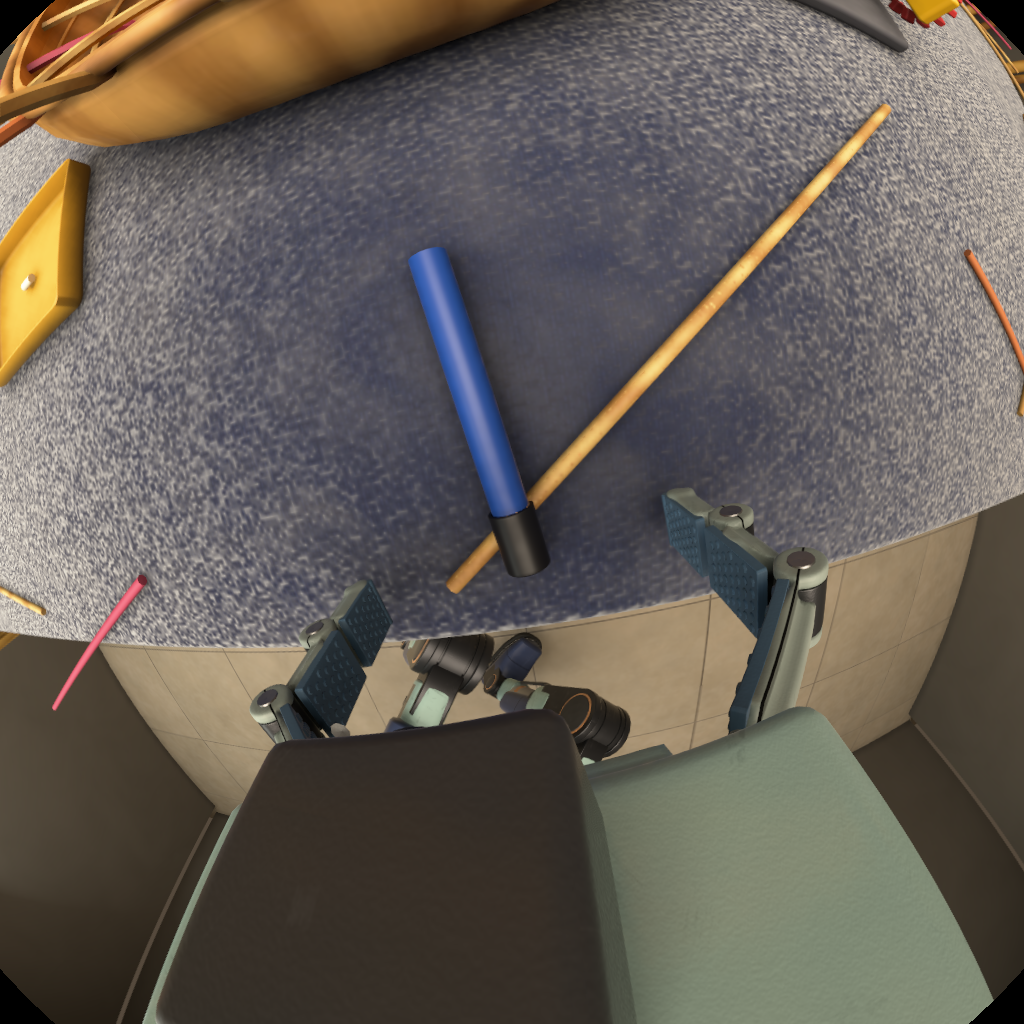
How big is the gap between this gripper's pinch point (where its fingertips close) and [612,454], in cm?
6.3

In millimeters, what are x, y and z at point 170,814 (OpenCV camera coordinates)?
(-1731, 1534, 1170)

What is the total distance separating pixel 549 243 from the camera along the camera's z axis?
0.146 m

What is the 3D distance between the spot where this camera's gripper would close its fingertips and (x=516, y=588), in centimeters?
2.9

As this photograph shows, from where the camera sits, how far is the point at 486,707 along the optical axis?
1.121m

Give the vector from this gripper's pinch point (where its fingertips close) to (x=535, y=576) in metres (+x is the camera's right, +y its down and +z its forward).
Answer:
(0.008, 0.008, 0.024)

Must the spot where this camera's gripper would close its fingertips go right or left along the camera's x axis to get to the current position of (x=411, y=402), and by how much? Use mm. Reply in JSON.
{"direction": "left", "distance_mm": 46}

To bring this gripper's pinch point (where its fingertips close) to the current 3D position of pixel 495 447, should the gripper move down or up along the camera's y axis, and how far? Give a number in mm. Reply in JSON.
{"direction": "up", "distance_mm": 48}

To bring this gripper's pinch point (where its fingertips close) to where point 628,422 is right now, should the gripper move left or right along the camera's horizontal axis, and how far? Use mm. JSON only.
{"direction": "right", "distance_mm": 47}

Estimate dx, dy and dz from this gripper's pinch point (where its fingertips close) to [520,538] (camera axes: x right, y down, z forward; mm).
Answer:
(0, -12, -4)

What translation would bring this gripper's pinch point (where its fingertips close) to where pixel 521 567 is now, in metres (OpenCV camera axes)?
(0.001, 0.000, 0.000)

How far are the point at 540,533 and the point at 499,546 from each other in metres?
0.018

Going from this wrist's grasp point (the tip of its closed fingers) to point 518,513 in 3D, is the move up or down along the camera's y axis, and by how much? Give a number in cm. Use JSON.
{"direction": "up", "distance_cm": 2.2}

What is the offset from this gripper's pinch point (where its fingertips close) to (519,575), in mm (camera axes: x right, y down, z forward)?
(0, 4, 2)

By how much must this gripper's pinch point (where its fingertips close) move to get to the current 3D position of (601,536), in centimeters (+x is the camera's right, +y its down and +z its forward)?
(3.8, -1.2, 1.7)

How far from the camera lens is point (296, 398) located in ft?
0.545

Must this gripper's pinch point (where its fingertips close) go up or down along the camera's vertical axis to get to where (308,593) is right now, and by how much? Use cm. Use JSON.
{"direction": "down", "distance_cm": 2.0}

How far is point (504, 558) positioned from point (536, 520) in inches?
0.84

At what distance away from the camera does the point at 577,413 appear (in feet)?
0.557

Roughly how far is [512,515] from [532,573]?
27 mm
